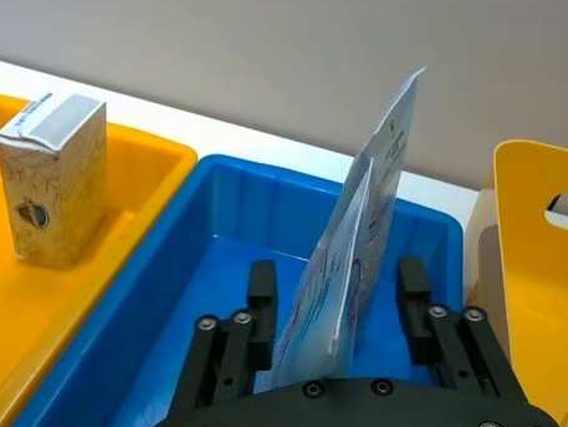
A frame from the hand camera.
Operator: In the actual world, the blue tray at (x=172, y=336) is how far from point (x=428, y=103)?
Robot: 30.7 cm
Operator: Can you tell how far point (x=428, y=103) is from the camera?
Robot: 44.7 cm
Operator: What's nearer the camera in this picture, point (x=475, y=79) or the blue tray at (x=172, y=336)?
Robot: the blue tray at (x=172, y=336)
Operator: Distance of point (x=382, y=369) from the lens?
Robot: 29.5 cm
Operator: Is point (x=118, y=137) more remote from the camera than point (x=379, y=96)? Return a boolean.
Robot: false
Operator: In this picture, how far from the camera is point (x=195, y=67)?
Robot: 48.7 cm
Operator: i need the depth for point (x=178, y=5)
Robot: 45.1 cm
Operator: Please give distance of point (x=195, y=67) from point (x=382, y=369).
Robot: 33.9 cm
